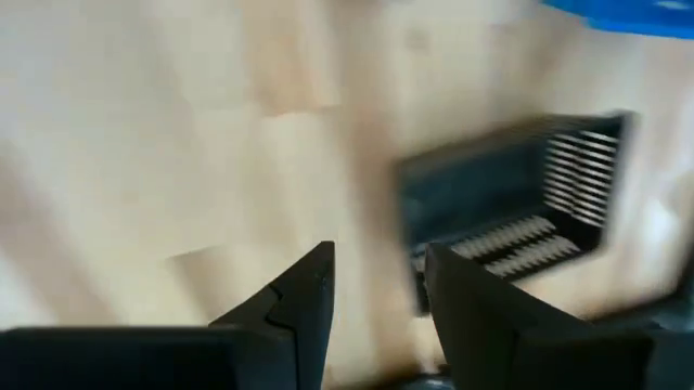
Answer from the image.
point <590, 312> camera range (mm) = 388
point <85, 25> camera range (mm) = 173
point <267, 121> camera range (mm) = 214
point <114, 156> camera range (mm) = 203
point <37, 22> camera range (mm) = 169
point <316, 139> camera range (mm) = 227
